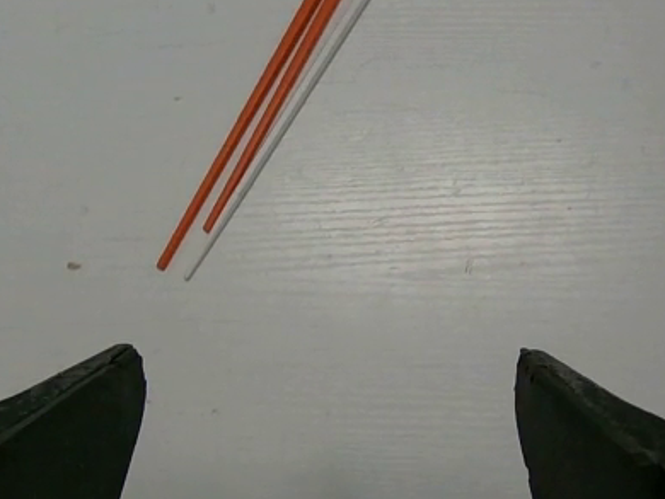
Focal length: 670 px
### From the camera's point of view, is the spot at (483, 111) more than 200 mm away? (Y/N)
Y

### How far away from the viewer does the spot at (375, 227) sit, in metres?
Around 0.335 m.

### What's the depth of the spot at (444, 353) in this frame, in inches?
12.7 in or so.

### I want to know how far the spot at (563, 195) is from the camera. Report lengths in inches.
About 13.0 in from the camera.

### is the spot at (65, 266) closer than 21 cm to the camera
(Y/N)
N

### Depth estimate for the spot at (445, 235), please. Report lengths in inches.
It's about 13.0 in away.

